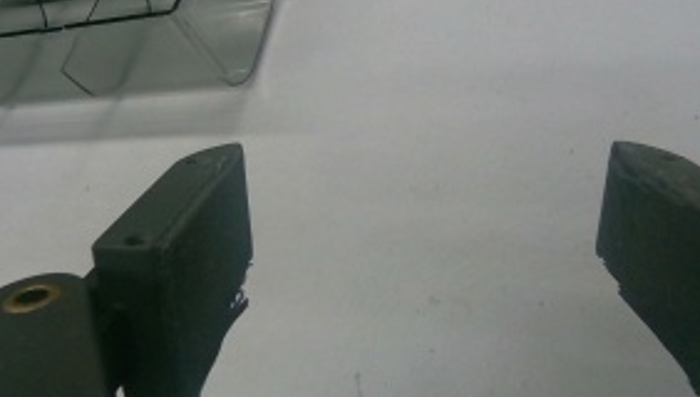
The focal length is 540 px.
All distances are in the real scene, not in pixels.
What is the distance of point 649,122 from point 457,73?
60mm

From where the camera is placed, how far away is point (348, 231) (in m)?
0.16

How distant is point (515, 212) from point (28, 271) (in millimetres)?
164

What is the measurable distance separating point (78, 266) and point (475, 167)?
134mm

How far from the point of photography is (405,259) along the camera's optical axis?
149 millimetres

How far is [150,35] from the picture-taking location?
17.8 cm

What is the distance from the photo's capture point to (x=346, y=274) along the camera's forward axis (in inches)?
6.01

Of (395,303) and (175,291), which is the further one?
(395,303)

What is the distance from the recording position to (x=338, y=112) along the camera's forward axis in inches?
7.19

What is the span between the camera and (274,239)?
16.6 cm

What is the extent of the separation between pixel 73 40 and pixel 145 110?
1.52 inches

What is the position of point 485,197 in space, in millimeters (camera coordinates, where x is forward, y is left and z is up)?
(150, -38, 0)

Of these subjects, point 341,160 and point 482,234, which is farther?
point 341,160

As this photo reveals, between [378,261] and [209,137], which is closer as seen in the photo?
[378,261]

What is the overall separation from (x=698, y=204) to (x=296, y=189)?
0.12m

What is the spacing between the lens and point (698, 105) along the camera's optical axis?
5.57 inches

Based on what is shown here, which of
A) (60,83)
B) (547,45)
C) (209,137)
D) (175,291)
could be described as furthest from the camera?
(60,83)

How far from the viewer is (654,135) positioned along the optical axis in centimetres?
14.2

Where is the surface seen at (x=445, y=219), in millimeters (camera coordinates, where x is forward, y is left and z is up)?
(150, -27, -6)

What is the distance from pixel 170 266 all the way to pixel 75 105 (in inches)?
7.32

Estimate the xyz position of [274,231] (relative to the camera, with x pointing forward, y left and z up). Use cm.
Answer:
(16.8, 2.3, -1.0)

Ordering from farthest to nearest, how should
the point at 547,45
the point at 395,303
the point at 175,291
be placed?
1. the point at 547,45
2. the point at 395,303
3. the point at 175,291

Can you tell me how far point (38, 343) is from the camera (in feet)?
0.21
